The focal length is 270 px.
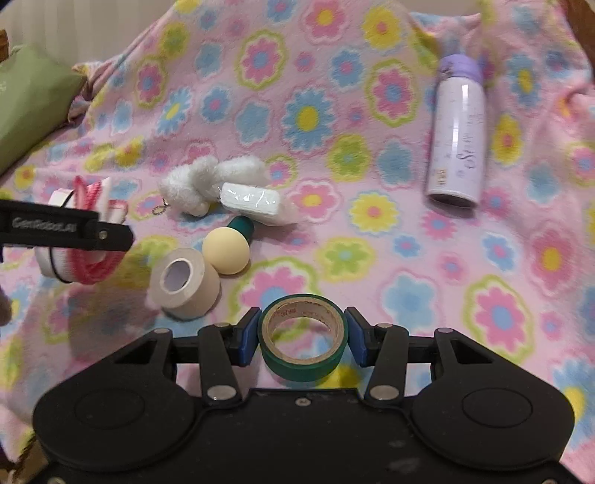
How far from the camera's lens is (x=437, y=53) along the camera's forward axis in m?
0.269

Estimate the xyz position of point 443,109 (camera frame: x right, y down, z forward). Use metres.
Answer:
(0.159, -0.157, 0.265)

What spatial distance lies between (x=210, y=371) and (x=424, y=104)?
0.345 meters

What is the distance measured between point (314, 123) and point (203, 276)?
222mm

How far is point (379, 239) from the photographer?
9.89 inches

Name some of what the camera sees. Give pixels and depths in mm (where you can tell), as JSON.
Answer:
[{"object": "floral pink blanket", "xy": [335, 123], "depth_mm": 302}, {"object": "beige tape roll", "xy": [184, 283], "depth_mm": 181}, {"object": "teal handle", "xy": [245, 228]}, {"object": "wrapped tissue pack", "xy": [249, 199], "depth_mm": 226}, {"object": "green cushion", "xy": [30, 101]}, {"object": "lilac bottle", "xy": [457, 130], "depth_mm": 251}]

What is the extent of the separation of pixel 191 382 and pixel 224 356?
9.2 centimetres

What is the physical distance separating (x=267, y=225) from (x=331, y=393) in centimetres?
19.4

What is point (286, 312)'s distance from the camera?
0.138m

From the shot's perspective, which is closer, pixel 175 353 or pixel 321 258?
pixel 175 353

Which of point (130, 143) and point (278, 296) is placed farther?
point (130, 143)

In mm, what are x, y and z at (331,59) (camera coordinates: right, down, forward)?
(31, -220, 275)

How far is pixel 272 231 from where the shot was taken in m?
0.260

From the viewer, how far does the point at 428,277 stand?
8.44 inches

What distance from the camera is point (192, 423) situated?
44 mm

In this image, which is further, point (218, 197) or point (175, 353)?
point (218, 197)

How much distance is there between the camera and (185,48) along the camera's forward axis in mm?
288

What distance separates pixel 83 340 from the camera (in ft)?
0.517
